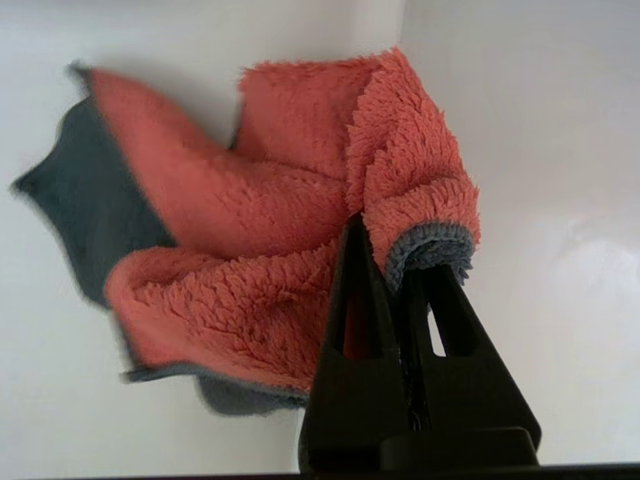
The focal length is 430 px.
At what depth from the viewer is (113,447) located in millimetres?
241

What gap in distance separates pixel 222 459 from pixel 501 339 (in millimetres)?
170

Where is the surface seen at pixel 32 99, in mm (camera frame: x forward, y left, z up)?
(223, 141, 70)

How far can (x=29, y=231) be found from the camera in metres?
0.23

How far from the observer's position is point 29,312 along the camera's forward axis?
0.23m

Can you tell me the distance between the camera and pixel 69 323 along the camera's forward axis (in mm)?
235

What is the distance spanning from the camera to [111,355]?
0.783ft

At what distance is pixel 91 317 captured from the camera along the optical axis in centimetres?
23.7

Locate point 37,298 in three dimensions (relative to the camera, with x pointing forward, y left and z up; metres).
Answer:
(0.232, 0.145, -0.030)

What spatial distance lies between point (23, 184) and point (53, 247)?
0.110 feet

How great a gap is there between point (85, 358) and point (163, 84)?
0.489 feet

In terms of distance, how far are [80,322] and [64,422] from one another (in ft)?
0.18

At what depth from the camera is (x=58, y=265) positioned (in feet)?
0.76

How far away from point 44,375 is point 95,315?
0.132 ft

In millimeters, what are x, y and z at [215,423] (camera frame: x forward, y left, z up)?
(237, 56, -100)

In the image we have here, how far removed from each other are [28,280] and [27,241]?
20 millimetres

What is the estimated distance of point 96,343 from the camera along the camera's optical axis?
23.8 centimetres

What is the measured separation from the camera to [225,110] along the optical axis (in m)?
0.21
